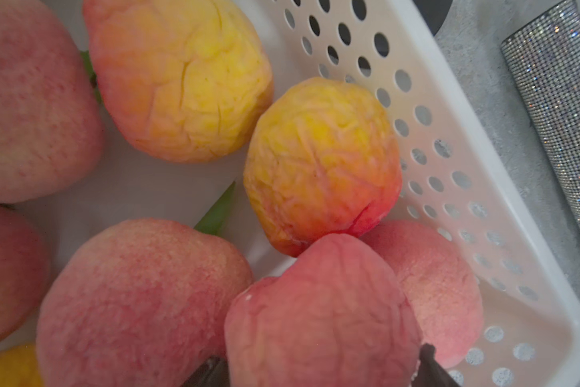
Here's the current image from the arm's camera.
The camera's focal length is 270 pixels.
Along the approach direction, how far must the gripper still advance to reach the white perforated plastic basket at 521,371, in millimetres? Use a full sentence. The forward distance from the fingertips along the tool axis to the white perforated plastic basket at 521,371 is 13 millimetres.
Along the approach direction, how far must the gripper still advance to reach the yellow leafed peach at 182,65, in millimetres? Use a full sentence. The forward distance from the fingertips along the tool axis to the yellow leafed peach at 182,65 is 36 millimetres.
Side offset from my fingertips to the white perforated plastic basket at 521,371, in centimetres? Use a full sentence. To be in line with the white perforated plastic basket at 521,371, the fingertips should slide 8.7 centimetres right.
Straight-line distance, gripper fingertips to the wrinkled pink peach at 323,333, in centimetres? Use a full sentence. The gap between the jaw tips and the wrinkled pink peach at 323,333 is about 3.1 centimetres.
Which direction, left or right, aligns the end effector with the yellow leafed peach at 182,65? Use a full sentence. To grasp the yellow leafed peach at 182,65, the jaws have to slide left.
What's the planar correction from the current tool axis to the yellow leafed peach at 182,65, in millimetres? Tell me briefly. Move the gripper 46 millimetres left and 88 millimetres up.
